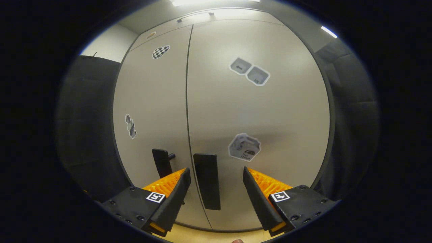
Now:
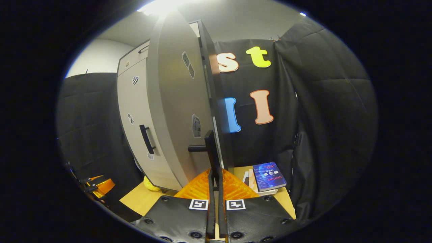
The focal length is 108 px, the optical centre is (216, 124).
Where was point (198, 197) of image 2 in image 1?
on the gripper
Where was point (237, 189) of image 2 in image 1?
on the gripper
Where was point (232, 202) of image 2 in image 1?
on the gripper
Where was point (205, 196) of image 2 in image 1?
on the gripper
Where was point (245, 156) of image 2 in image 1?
hidden
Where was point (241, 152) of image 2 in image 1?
hidden
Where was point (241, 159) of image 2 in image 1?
hidden
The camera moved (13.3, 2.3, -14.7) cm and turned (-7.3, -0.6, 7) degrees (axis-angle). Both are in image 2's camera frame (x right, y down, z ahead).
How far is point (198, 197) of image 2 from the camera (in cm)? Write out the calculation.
Same point in image 1: it moves with the camera, so can't triangulate
Depth by eye: about 6.9 cm
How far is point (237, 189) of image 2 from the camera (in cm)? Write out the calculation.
Same point in image 1: it moves with the camera, so can't triangulate
Depth by eye: about 8.0 cm
